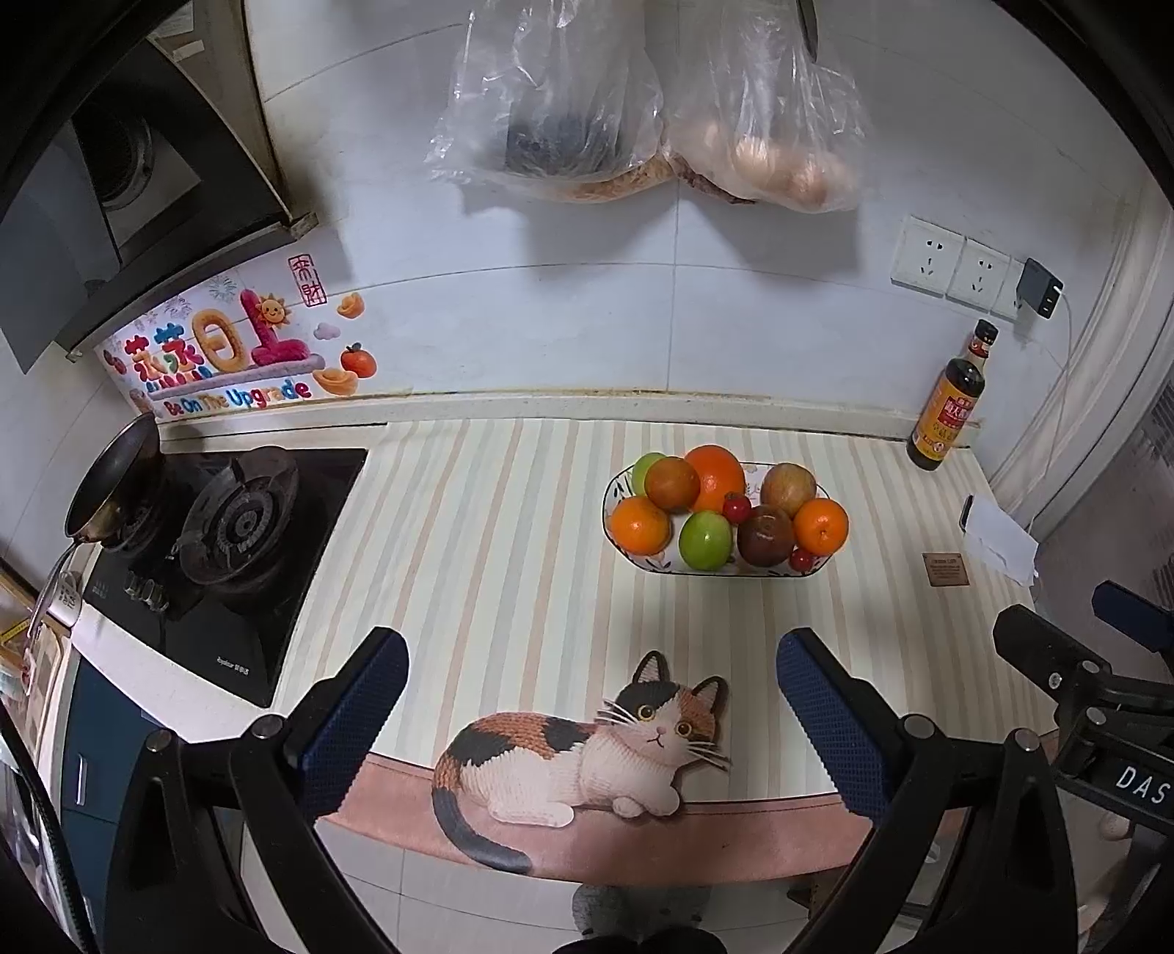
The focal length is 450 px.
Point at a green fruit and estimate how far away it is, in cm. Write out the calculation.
Position in the image: (706, 538)
Endpoints: (706, 511), (706, 570)
Span in pixels = 570 - 511 = 59 px
Physical span ~ 6.0 cm
Depth = focal length * physical span / span in pixels = 450 * 6.0 / 59 = 45.8 cm
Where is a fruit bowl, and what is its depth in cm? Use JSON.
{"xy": [666, 561], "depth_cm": 47.6}
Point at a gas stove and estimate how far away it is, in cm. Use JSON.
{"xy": [205, 574], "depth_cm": 46.3}
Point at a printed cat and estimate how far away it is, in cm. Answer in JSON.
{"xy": [527, 766], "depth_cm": 36.4}
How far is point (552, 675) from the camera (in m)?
0.420
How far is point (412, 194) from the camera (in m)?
0.385
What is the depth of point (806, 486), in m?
0.461
